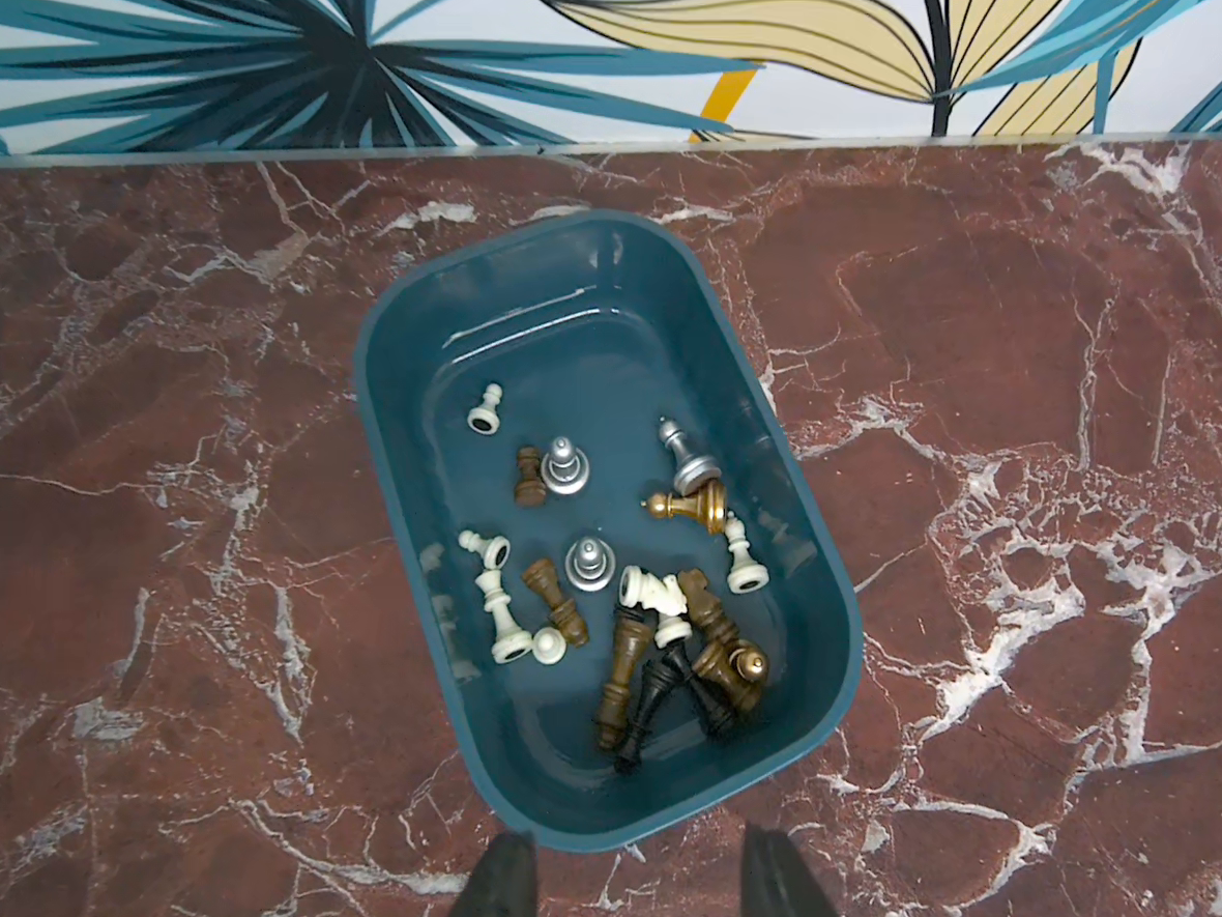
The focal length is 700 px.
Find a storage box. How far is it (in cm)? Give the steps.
Location: (811, 699)
Endpoints: (481, 243), (713, 807)
Span in the image = √((713 - 481)² + (807 - 243)²) = 610 px
Physical span ≈ 24.8 cm
Distance = focal length × physical span / span in the image = 700 × 24.8 / 610 = 28.5 cm
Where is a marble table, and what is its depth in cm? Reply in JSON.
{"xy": [1044, 819], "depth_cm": 32.5}
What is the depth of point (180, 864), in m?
0.301
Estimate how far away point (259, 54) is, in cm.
37.7
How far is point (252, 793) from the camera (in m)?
0.311
